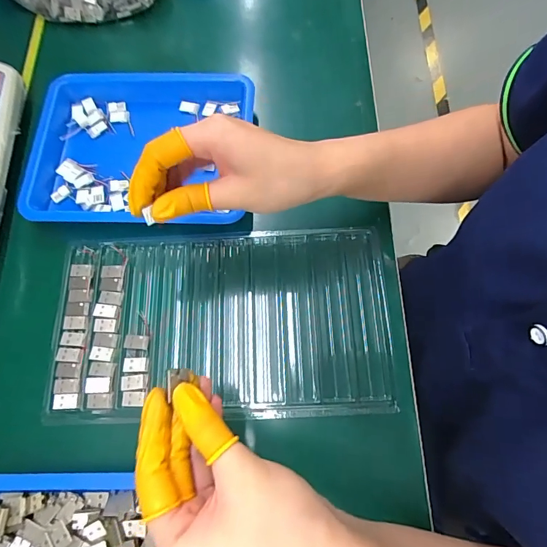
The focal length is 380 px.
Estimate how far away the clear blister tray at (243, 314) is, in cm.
33.9
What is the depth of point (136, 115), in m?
0.370
